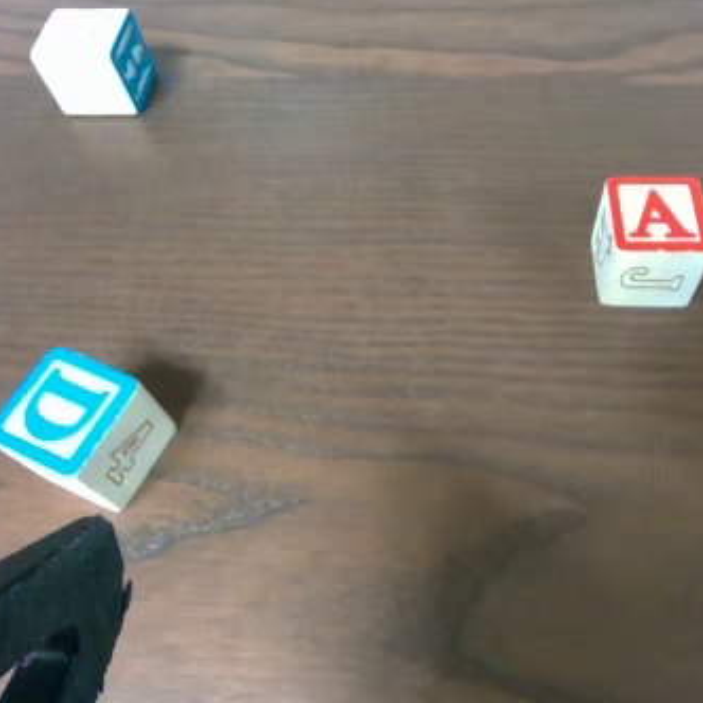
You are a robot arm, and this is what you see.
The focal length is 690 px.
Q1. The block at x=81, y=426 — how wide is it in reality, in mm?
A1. Approximately 39 mm.

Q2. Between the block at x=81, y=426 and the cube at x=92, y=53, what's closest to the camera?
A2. The block.

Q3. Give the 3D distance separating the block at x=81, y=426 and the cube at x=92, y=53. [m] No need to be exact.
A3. Approximately 0.15 m.

